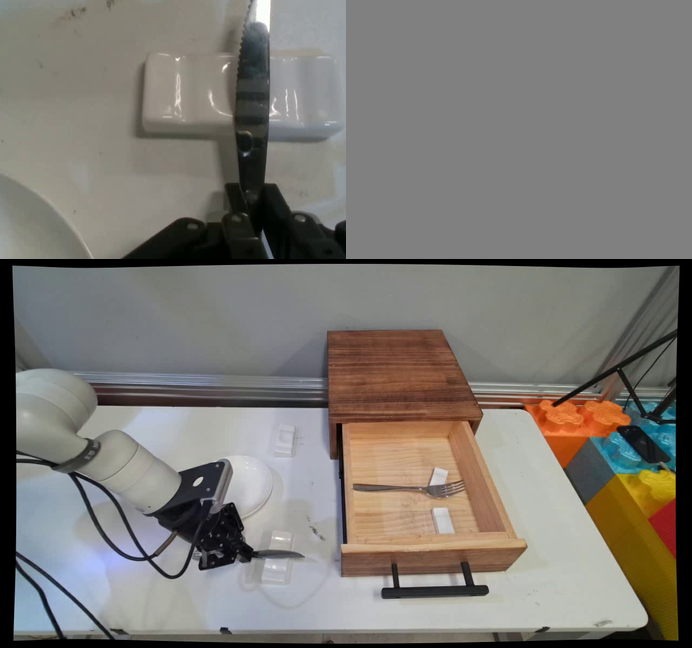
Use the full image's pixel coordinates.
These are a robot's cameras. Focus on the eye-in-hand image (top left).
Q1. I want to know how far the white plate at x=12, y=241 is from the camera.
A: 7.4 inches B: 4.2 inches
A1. A: 7.4 inches

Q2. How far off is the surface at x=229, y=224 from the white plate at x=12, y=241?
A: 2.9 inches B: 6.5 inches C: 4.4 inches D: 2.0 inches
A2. C: 4.4 inches

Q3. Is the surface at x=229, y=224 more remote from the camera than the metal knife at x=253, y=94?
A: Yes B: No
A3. B: No

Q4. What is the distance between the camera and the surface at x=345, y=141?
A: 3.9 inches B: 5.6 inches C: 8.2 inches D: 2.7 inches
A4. C: 8.2 inches

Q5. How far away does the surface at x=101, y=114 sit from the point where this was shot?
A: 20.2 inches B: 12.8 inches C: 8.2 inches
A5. C: 8.2 inches

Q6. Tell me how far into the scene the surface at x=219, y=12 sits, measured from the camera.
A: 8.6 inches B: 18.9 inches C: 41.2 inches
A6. A: 8.6 inches

